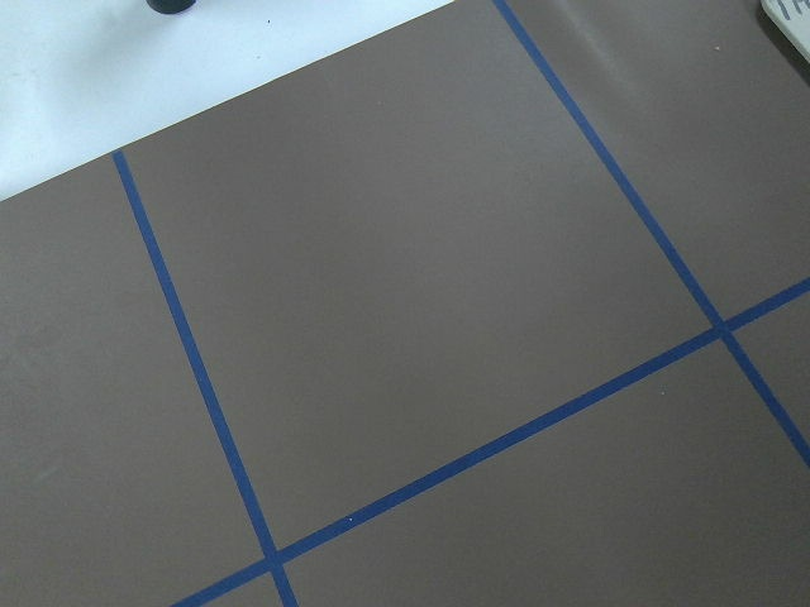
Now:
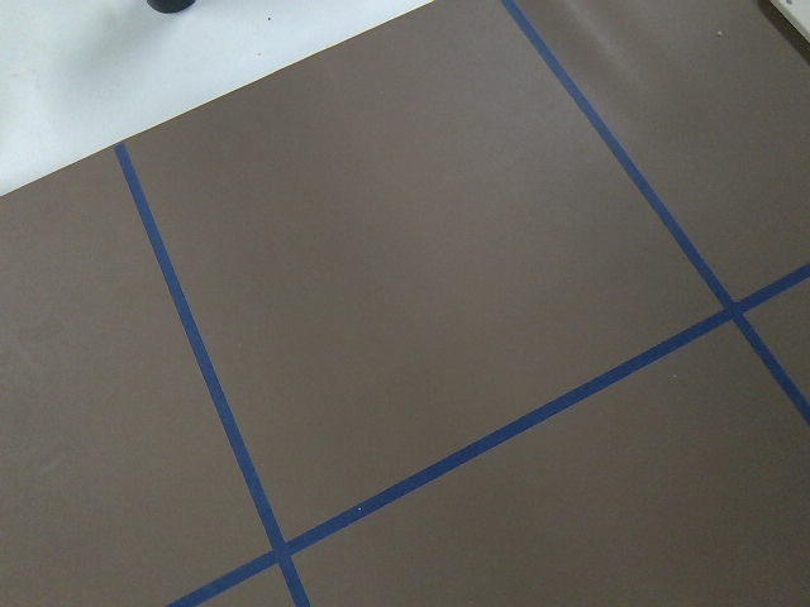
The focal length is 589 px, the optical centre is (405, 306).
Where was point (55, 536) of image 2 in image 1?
[52, 541]
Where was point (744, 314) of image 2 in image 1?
[733, 333]
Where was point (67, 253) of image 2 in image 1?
[66, 260]
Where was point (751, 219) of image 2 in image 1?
[742, 238]
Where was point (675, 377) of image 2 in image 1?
[663, 394]
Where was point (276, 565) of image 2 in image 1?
[268, 573]
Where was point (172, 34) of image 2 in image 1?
[172, 35]
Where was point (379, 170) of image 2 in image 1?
[375, 182]
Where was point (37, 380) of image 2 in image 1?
[35, 386]
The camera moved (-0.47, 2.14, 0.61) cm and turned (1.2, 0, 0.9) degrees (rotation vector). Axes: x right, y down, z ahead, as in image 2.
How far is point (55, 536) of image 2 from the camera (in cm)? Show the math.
Same point in image 1: (52, 541)
Lens distortion: small
Corrected for the turn = (52, 541) rotated by (-1.2, 0, -0.9) degrees = (53, 561)
Parallax in y = 561 - 536 = 25 px
Pixels from centre = 561 - 306 = 255 px
Depth = (focal length * move down - pixels from centre * move ahead) / parallax = (589 * 2.14 - 255 * 0.61) / 25 = (1260.46 - 155.55) / 25 = 1104.91 / 25 = 44.2 cm
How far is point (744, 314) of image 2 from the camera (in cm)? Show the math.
Same point in image 1: (733, 333)
Lens distortion: small
Corrected for the turn = (733, 333) rotated by (-1.2, 0, -0.9) degrees = (734, 340)
Parallax in y = 340 - 314 = 26 px
Pixels from centre = 340 - 306 = 34 px
Depth = (focal length * move down - pixels from centre * move ahead) / parallax = (589 * 2.14 - 34 * 0.61) / 26 = (1260.46 - 20.74) / 26 = 1239.72 / 26 = 47.7 cm
